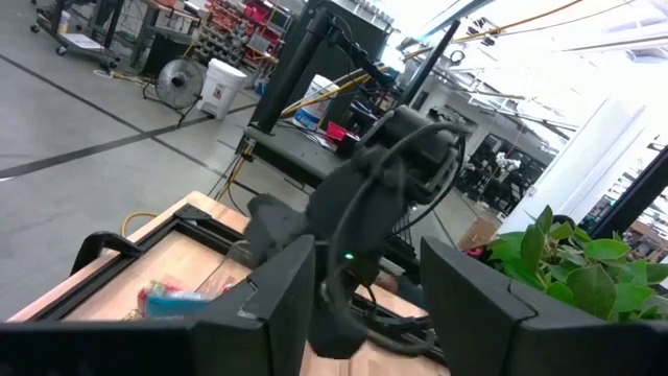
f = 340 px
The camera depth at the spot at column 599, row 108 is 10.7 ft.
The estimated depth of the spot at column 419, row 27 from the camera is 15.4 ft.
Seen from the camera, the spot at column 13, row 182 lies at a depth of 5.6 ft.
Seen from the camera, the spot at column 644, row 74 lies at a depth of 11.8 ft.
From the viewpoint of this photo, the spot at column 503, row 59 is 15.0 ft away.
Measured from the camera, the spot at column 238, row 33 is 14.8 ft away.
Along the camera's viewing axis, the spot at column 469, row 201 is 16.9 ft out.
